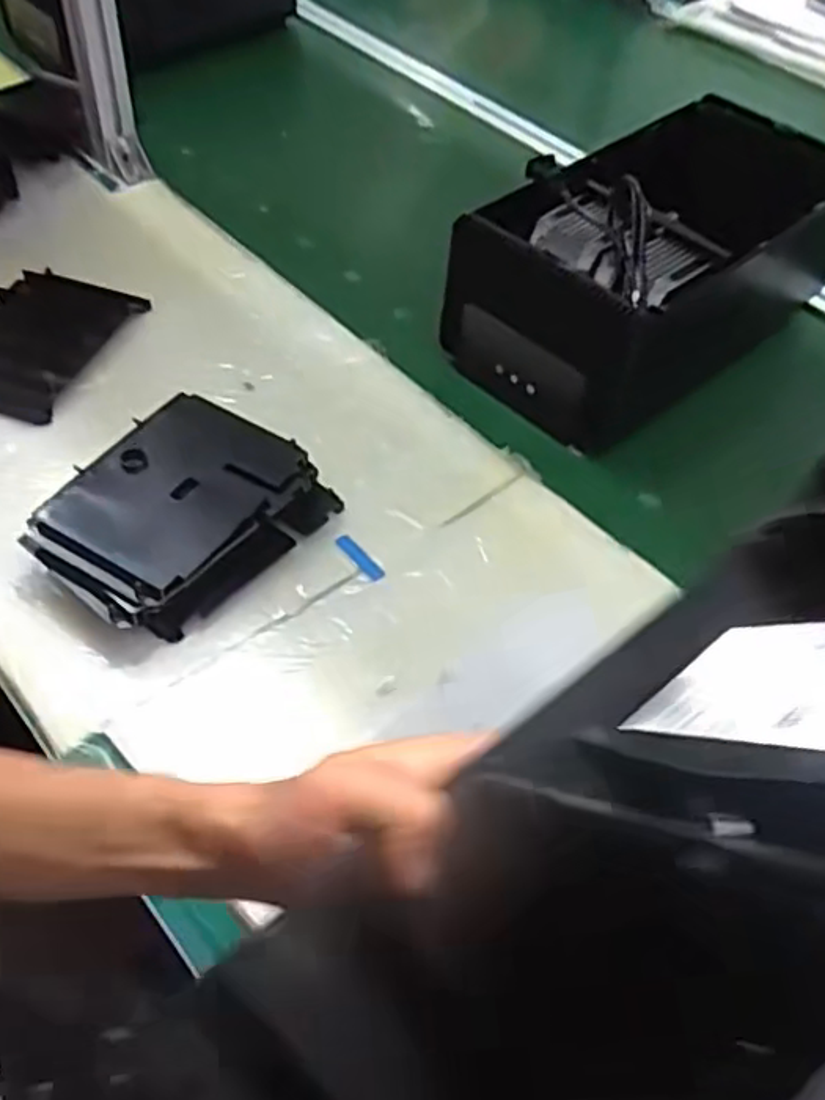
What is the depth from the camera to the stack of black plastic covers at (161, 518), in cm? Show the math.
Edge pixels: (89, 607), (295, 441)
Real size across the view ≈ 19.8 cm
Apparent size = √((295 - 89)² + (607 - 441)²) = 265 px
Focal length ≈ 890 px
Distance = focal length · real size / apparent size = 890 · 19.8 / 265 = 66.5 cm
